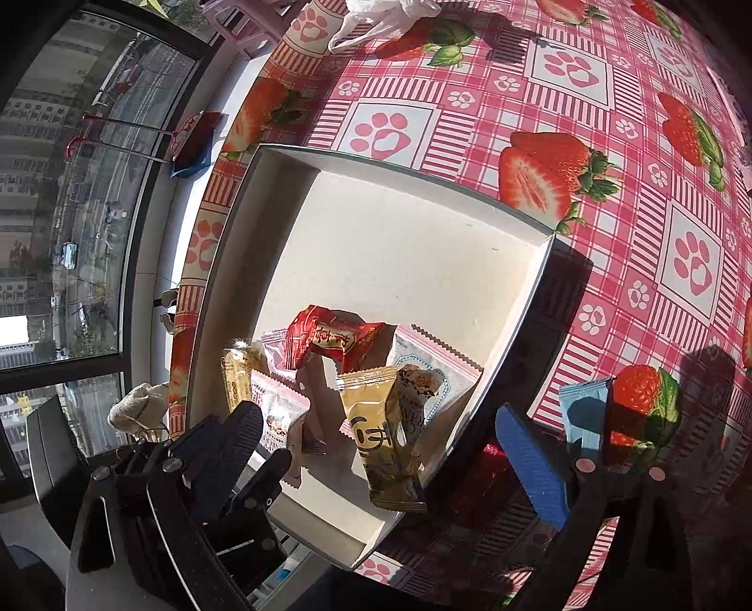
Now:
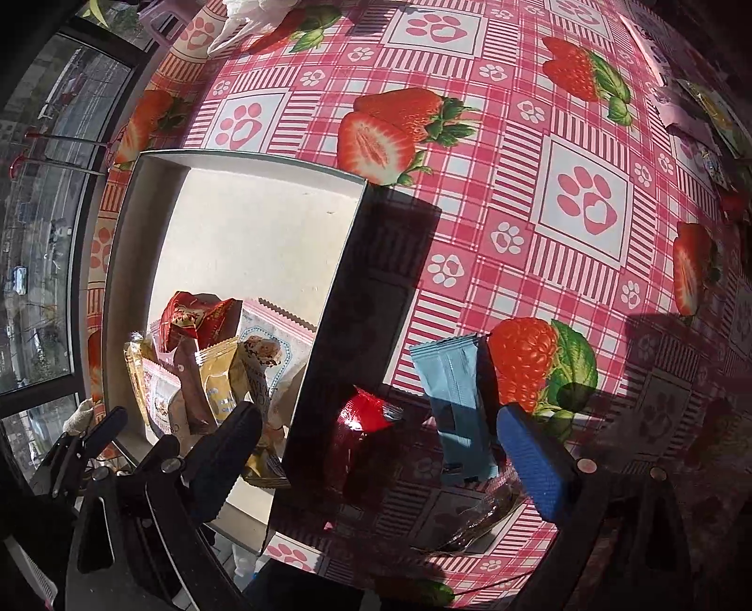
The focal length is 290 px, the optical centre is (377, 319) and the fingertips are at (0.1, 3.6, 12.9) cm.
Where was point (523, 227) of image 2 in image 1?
[650, 286]
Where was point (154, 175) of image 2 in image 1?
[272, 171]
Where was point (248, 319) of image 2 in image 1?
[403, 346]
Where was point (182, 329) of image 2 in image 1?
[323, 349]
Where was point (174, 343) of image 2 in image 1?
[305, 362]
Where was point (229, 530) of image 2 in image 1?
[319, 545]
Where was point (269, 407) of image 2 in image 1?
[418, 436]
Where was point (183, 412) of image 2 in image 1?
[300, 431]
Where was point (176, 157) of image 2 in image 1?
[305, 156]
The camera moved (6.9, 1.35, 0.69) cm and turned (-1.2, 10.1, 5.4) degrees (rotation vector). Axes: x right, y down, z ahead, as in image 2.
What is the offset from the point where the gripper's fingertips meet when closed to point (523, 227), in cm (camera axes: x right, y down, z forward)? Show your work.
Match in image 1: (650, 286)
Lens distortion: too large to triangulate
Estimated depth ≈ 15.3 cm
Right of the camera ≈ 8.8 cm
Down from the camera ≈ -5.6 cm
Offset = (right, down, depth) - fingertips = (8.8, -5.6, 15.3) - (0.1, 3.6, 12.9) = (8.7, -9.2, 2.4) cm
If I closed now, would that point be between the fingertips? no
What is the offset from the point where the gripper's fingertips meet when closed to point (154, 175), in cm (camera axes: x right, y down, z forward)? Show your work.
Match in image 1: (272, 171)
Lens distortion: too large to triangulate
Estimated depth ≈ 17.1 cm
Right of the camera ≈ -19.2 cm
Down from the camera ≈ -12.4 cm
Offset = (right, down, depth) - fingertips = (-19.2, -12.4, 17.1) - (0.1, 3.6, 12.9) = (-19.3, -16.0, 4.2) cm
If I closed now, would that point be between the fingertips? no
